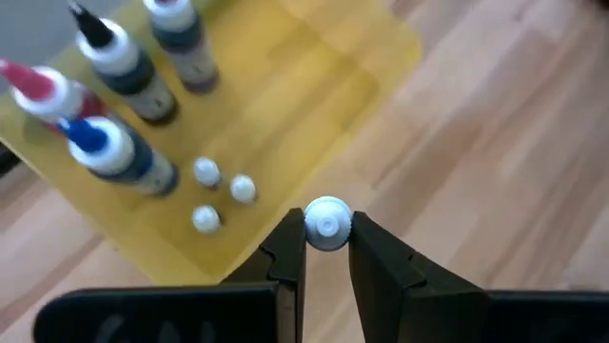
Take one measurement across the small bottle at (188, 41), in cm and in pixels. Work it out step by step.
Real size ≈ 2.9 cm
Edge pixels: (165, 49), (205, 36)
Size in the image = √((205 - 165)² + (49 - 36)²) = 42 px
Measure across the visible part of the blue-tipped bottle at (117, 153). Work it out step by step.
Real size ≈ 3.2 cm
Edge pixels: (104, 180), (128, 131)
Size in the image = √((128 - 104)² + (180 - 131)²) = 55 px
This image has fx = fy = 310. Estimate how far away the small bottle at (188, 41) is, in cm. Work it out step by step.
Distance from the camera = focal length × real size / size in the image = 310 × 2.9 / 42 = 21.4 cm
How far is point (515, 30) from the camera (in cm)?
32.8
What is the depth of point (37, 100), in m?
0.161
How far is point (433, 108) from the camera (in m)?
0.296
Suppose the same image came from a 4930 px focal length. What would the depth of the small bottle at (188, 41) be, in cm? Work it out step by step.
Distance from the camera = focal length × real size / size in the image = 4930 × 2.9 / 42 = 340.4 cm
